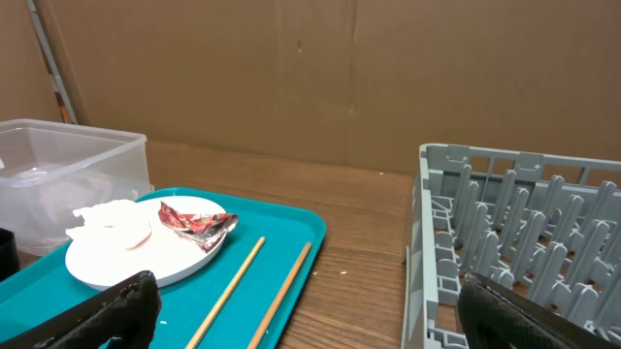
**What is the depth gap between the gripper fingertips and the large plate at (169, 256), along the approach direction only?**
23.1cm

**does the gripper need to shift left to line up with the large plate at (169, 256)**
Yep

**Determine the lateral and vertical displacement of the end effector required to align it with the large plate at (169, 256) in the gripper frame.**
Left 16.9cm; down 17.8cm

